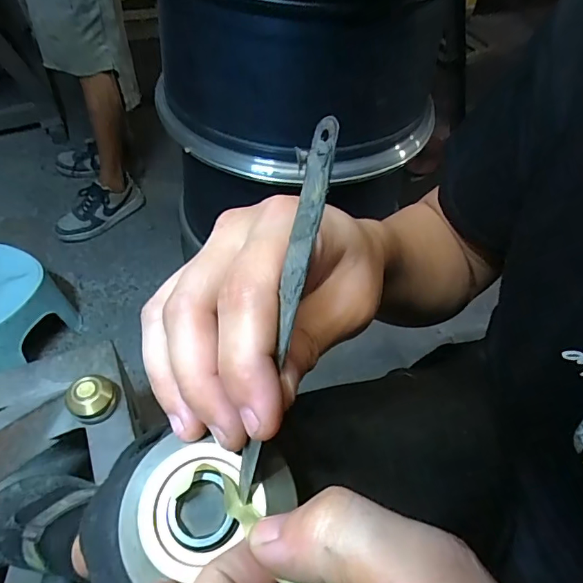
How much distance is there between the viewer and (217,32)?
21.86 inches

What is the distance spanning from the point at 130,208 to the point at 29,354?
46.9 cm

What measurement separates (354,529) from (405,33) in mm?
637

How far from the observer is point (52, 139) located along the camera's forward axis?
4.460ft

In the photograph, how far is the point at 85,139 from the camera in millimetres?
1376

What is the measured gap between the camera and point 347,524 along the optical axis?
4.69 inches

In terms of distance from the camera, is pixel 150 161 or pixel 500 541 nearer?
pixel 500 541

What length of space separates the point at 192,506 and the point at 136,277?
1.037 meters

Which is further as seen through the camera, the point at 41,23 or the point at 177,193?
the point at 177,193

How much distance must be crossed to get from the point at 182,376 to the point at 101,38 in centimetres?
103.0

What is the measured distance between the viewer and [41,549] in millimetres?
506

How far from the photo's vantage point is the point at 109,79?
100.7 cm

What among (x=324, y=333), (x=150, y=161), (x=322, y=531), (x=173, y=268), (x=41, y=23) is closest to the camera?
(x=322, y=531)

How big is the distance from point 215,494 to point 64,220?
1174 millimetres

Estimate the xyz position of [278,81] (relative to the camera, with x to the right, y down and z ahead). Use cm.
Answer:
(-1.8, -30.1, 64.0)

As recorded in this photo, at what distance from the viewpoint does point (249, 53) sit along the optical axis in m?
0.583

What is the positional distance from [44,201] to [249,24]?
0.928 metres

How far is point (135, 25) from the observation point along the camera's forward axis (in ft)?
5.175

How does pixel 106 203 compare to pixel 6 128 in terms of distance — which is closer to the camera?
pixel 106 203

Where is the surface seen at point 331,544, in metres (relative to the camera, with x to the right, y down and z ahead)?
(0.010, 0.066, 0.117)

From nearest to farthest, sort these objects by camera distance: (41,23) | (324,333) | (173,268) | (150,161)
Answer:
1. (324,333)
2. (41,23)
3. (173,268)
4. (150,161)

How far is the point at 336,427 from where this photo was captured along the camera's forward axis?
0.221 metres

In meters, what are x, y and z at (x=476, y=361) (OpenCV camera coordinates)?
(0.181, 0.069, 0.437)
